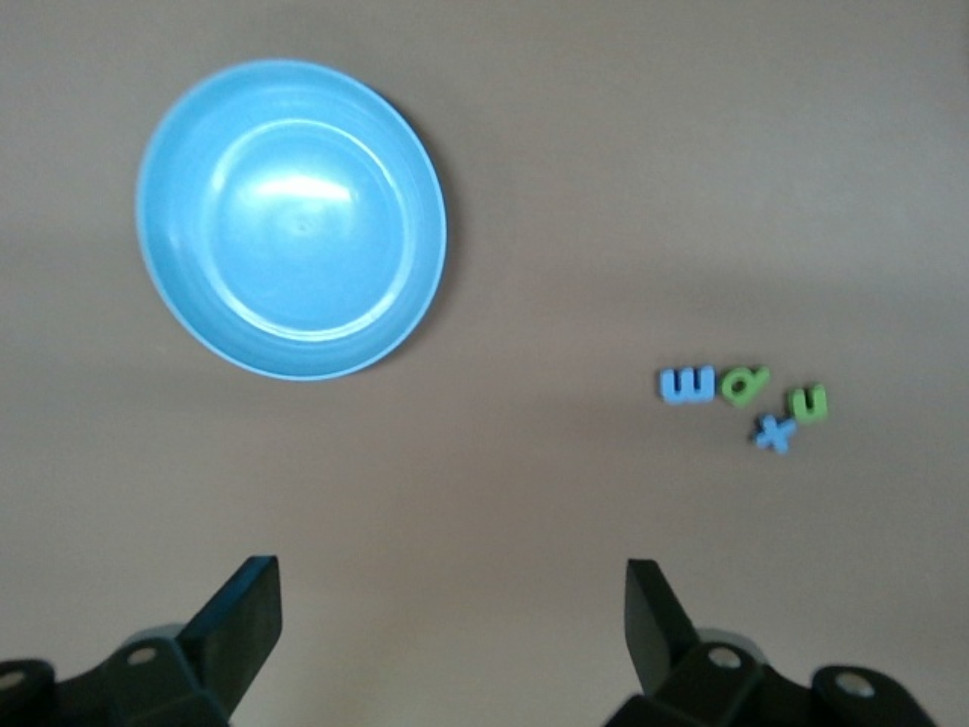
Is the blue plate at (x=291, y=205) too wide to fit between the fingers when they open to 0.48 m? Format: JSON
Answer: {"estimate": false}
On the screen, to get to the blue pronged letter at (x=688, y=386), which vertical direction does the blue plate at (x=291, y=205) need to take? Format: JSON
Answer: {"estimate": "down"}
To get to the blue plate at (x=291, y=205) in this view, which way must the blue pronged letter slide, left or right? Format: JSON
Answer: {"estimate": "left"}
